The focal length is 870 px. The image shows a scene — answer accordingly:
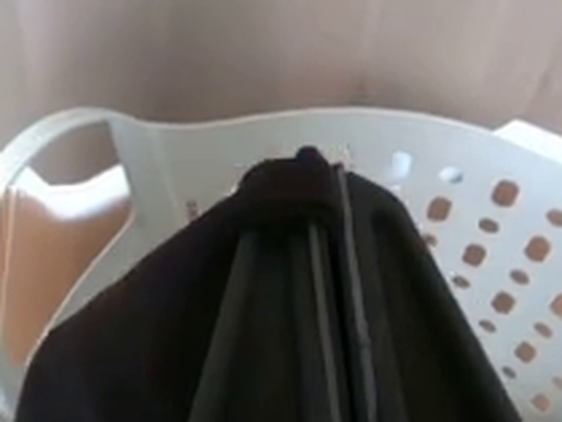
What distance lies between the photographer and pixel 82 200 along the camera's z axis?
2.842 ft

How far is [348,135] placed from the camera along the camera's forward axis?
21.75 inches

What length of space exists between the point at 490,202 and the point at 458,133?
57 mm

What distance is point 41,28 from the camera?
69.0 cm

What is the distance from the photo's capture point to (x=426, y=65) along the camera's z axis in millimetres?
779

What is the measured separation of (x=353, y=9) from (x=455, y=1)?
0.085 metres

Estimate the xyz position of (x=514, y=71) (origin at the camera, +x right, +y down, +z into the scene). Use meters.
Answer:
(0.210, -0.125, 0.795)

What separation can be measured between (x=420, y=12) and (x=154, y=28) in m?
0.222

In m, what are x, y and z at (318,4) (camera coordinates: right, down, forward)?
(0.029, -0.160, 0.685)

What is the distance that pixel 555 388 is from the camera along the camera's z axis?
0.640 m

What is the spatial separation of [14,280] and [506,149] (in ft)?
1.598

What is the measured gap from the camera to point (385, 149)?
0.561m

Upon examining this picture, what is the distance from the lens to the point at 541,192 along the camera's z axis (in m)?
0.552

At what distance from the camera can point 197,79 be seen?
774mm

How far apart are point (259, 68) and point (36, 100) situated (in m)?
0.195

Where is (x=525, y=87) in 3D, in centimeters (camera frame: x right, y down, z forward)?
(22.7, -11.4, 82.0)

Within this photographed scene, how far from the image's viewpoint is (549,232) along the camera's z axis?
1.858 feet
